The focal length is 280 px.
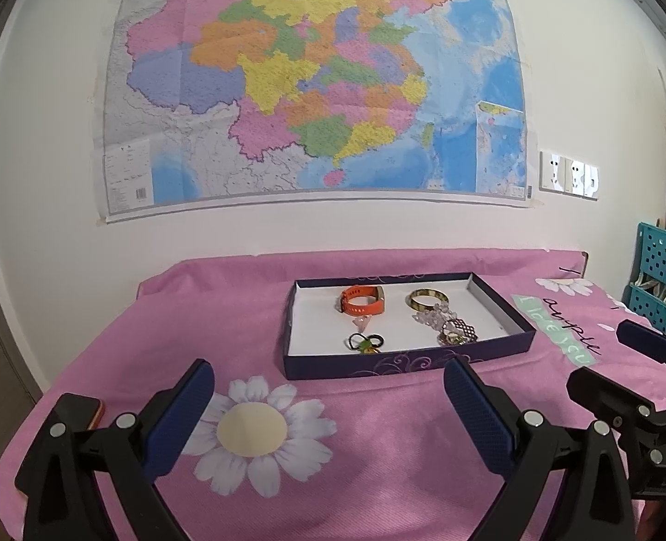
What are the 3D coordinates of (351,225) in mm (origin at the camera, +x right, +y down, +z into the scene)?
(34, -81, 511)

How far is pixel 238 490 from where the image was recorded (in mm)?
150

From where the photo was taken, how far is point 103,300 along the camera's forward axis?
1.775ft

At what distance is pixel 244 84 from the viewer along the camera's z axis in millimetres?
407

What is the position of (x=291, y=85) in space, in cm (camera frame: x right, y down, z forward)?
(-7.1, -32.1, 41.3)

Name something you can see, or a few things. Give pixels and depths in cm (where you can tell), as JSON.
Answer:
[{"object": "green charm", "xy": [365, 344], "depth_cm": 31.4}, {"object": "dark blue tray", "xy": [400, 367], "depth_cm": 27.3}, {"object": "gold bangle", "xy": [429, 298]}, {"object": "orange watch band", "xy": [363, 301]}, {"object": "map", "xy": [312, 92], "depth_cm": 42.0}, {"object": "pink flowered cloth", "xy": [280, 443], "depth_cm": 19.7}]

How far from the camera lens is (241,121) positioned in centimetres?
43.3

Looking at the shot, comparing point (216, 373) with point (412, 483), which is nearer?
point (412, 483)

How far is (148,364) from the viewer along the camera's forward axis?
0.277 meters

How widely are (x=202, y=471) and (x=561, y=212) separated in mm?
793

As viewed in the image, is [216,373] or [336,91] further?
[336,91]

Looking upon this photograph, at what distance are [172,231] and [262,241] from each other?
0.192m

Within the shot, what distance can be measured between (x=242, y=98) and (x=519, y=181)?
1.852 feet

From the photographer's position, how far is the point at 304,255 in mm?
511

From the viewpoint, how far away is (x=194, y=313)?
1.296ft

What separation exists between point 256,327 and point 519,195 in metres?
0.565

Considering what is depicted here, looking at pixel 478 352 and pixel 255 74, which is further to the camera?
pixel 255 74

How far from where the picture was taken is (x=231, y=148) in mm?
450
